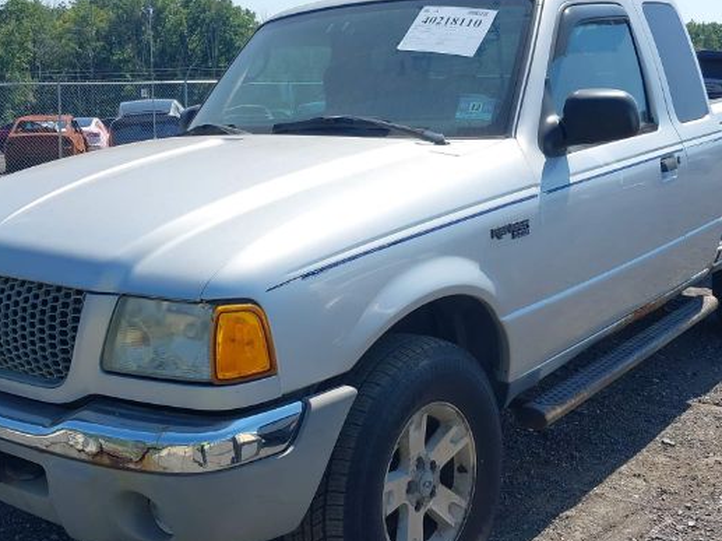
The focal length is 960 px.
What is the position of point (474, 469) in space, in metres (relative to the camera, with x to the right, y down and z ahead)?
(0.38, 0.67, 3.24)

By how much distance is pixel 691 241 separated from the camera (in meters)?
4.83

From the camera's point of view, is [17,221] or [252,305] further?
[17,221]

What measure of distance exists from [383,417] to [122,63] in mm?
80522

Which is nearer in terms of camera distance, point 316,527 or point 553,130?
point 316,527

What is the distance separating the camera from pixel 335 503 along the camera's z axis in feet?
8.77

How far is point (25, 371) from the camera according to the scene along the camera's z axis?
2.69m

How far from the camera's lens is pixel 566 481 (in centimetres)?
424

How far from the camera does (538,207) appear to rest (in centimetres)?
349

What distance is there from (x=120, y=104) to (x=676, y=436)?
62.2 ft

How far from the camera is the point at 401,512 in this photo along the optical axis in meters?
3.01

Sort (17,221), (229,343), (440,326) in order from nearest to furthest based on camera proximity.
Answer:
(229,343) < (17,221) < (440,326)

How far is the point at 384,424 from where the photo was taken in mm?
2744

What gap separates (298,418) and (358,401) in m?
0.27

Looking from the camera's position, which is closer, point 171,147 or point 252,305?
point 252,305

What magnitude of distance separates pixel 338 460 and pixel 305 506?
164mm

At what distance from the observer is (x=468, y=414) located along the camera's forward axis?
3.15 metres

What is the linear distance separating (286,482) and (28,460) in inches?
29.1

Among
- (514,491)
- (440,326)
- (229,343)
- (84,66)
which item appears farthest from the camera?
(84,66)

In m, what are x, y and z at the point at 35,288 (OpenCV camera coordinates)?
(-0.92, 0.05, 2.66)

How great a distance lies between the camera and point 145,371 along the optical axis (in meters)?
2.49

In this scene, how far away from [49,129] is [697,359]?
16369 mm

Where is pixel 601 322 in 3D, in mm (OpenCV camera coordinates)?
(995, 217, 4085)
